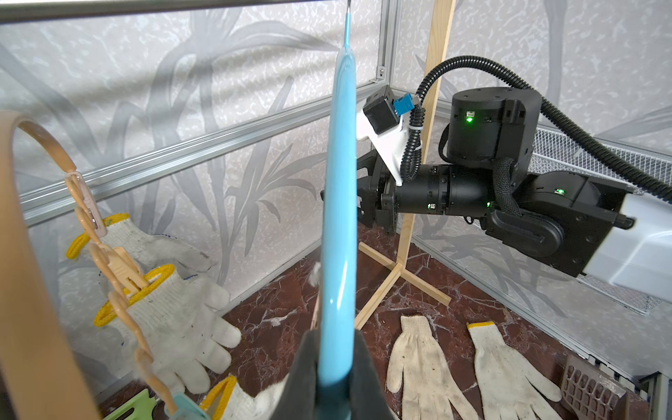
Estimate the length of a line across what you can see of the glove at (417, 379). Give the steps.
Actual size ≈ 12.5 cm
Edge pixels: (393, 392), (447, 364)
Apparent size = √((447 − 393)² + (392 − 364)²) = 61 px
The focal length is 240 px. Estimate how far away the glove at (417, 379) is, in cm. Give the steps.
Distance from the camera = focal length × actual size / apparent size = 240 × 12.5 / 61 = 49.2 cm
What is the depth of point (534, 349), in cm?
50.6
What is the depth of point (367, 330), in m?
0.55
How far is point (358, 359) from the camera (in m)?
0.07
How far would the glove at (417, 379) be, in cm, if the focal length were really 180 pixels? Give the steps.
Distance from the camera = focal length × actual size / apparent size = 180 × 12.5 / 61 = 36.9 cm
